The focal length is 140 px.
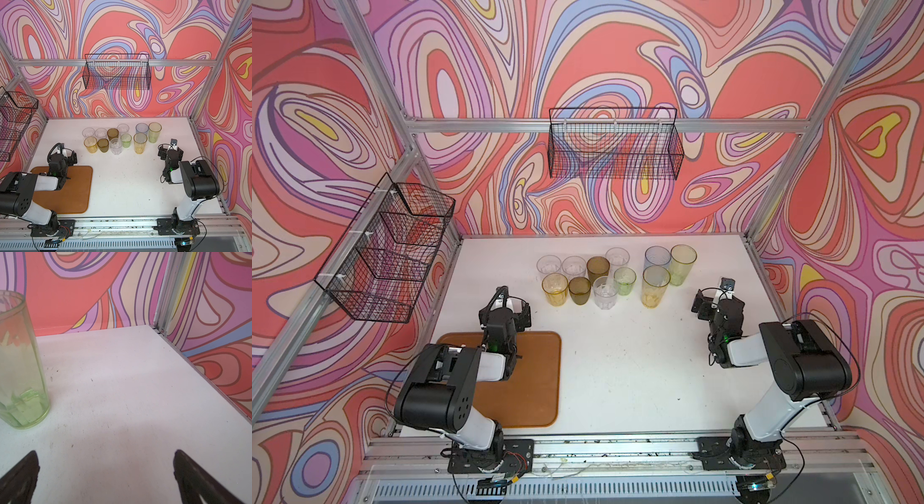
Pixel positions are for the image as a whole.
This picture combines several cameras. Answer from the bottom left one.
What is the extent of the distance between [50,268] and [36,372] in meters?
0.287

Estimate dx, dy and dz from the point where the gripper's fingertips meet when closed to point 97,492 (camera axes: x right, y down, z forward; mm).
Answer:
(-13, 59, 48)

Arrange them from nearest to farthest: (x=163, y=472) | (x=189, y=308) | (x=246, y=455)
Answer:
(x=163, y=472), (x=246, y=455), (x=189, y=308)

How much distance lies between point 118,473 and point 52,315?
14.78 inches

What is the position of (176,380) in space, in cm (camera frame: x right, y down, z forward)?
(8.8, 0.4, 27.6)

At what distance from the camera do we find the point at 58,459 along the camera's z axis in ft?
0.506

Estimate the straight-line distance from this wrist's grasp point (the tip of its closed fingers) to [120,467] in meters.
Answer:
0.082

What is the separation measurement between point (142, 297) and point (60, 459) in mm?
420

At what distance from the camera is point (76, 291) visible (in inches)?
13.53

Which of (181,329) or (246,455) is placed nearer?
(246,455)

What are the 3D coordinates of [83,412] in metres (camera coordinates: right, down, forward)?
(-0.065, 0.048, 0.201)

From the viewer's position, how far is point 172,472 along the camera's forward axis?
0.547 feet

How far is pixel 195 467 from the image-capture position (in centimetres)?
8.1

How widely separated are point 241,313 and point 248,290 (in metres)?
0.032

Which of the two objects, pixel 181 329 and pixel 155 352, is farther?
pixel 181 329

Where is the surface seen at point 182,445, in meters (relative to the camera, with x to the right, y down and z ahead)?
(0.069, 0.079, 0.191)

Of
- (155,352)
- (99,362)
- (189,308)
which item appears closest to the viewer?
(99,362)

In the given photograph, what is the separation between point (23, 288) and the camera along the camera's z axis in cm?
29.6

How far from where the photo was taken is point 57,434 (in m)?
0.173

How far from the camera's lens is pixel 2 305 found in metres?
0.126

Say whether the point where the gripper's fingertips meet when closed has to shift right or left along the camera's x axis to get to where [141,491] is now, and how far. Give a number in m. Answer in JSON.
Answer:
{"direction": "right", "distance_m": 0.031}

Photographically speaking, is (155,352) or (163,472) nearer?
(163,472)

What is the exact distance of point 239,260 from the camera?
273 mm

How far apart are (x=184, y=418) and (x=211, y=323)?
0.734 feet

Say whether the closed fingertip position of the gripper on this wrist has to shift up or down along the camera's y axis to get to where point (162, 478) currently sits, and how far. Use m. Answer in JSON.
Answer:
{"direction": "down", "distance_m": 0.051}

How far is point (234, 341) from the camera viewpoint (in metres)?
0.300
